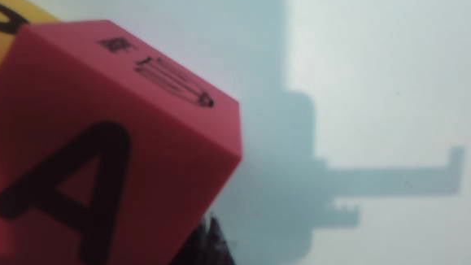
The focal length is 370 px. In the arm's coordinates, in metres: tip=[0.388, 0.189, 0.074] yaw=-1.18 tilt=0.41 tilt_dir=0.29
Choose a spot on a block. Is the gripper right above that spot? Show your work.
Block: at (109, 146)
Going straight down, the gripper lands at: (213, 172)
Offset right in the image: about -0.018 m
Offset up in the image: about 0.028 m
Image right, in the arm's axes = (cos(yaw), sin(yaw)) = (cos(-1.18), sin(-1.18)) = (0.381, -0.925)
Image up, in the arm's axes = (-sin(yaw), cos(yaw)) = (0.925, 0.381)
Move = offset right * image right + offset up * image up = -0.018 * (0.381, -0.925) + 0.028 * (0.925, 0.381) = (0.019, 0.027) m
Target = tip + move = (0.388, 0.189) + (0.019, 0.027) = (0.407, 0.216) m
Distance to move = sqrt(0.019^2 + 0.027^2) = 0.033 m
Lined up (within 0.02 m)? 0.033 >= 0.02, so no
